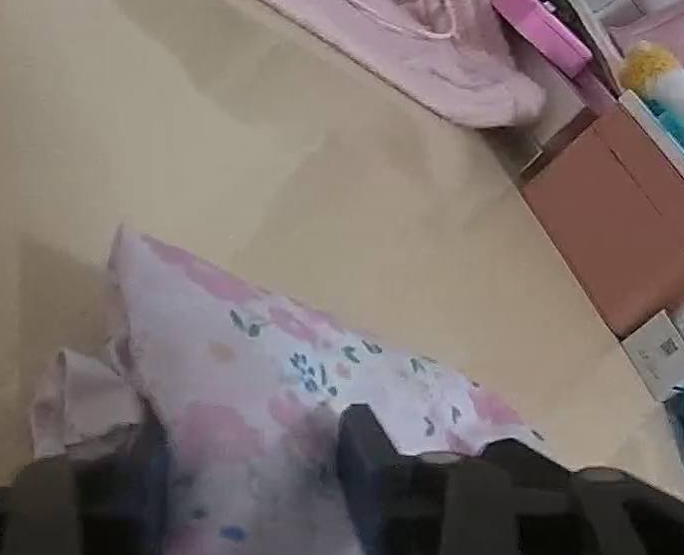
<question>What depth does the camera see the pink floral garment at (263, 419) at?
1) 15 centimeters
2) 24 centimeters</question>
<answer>1</answer>
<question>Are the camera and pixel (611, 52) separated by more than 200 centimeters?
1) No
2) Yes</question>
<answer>1</answer>
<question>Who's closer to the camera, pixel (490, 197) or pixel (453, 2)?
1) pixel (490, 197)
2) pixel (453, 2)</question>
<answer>1</answer>
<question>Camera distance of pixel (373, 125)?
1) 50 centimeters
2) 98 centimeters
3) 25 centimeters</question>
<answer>1</answer>
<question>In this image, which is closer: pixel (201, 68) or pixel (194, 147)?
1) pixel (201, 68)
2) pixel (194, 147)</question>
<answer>2</answer>
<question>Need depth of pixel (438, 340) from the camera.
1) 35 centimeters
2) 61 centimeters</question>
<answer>1</answer>
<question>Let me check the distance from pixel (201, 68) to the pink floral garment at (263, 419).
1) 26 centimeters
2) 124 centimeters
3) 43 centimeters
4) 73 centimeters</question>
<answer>1</answer>
